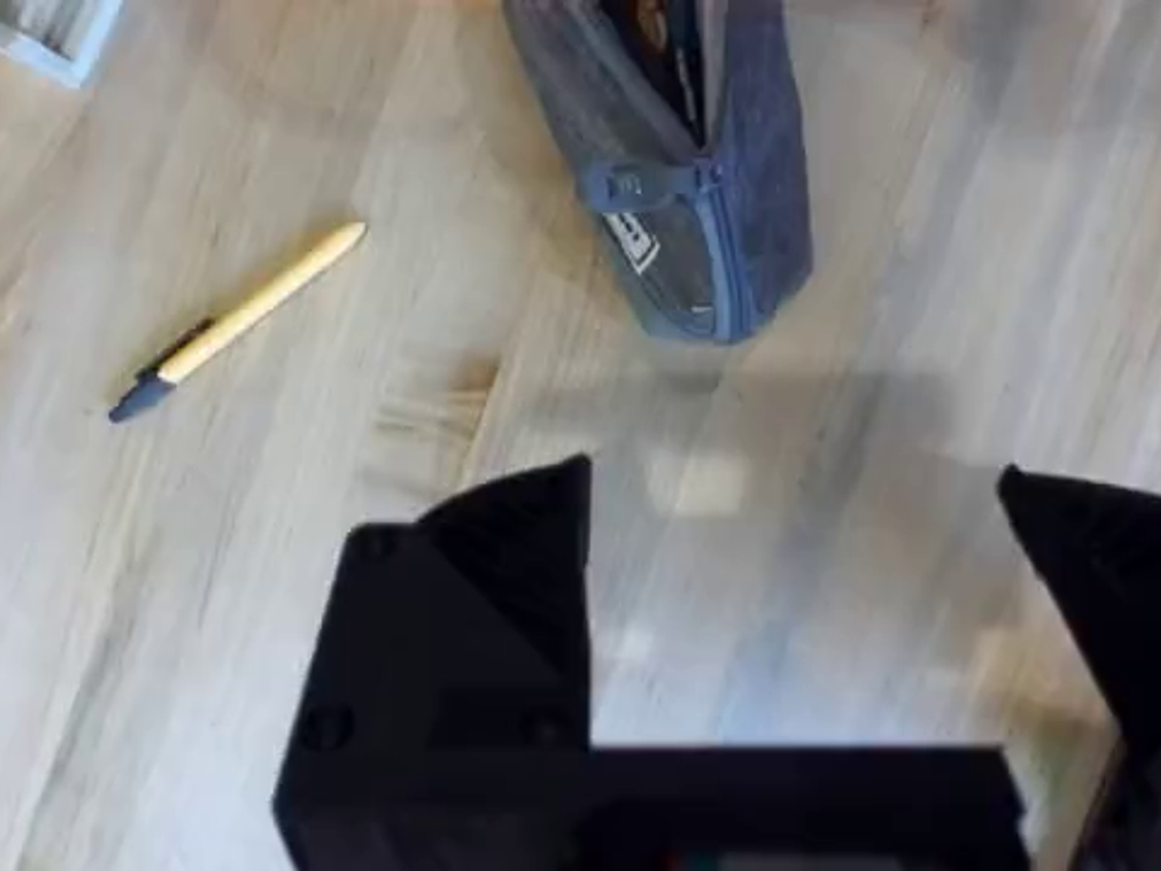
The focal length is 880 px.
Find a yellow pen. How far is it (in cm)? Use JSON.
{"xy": [206, 339], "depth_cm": 40.0}
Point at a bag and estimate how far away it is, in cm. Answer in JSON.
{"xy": [663, 81], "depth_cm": 31.3}
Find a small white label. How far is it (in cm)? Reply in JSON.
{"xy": [637, 243], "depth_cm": 33.6}
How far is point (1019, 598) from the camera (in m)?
0.36
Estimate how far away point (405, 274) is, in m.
0.40
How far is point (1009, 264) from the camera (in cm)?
36.3
